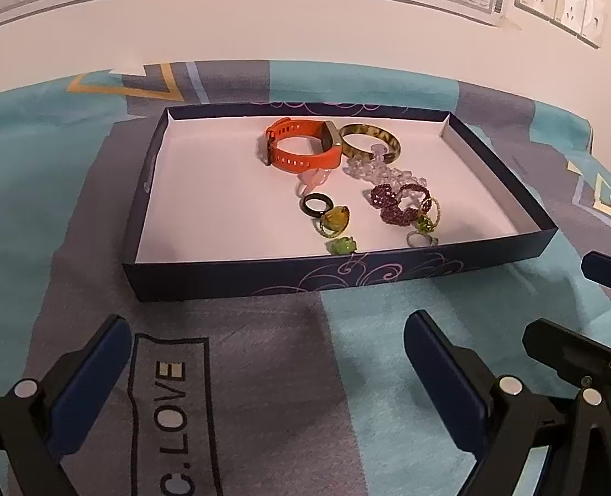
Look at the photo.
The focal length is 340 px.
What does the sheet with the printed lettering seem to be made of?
Fabric

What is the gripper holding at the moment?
Nothing

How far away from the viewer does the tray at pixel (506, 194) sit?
26.6 centimeters.

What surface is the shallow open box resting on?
It is resting on a teal and grey patterned cloth that looks like a bed sheet.

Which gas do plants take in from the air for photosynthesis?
Carbon dioxide

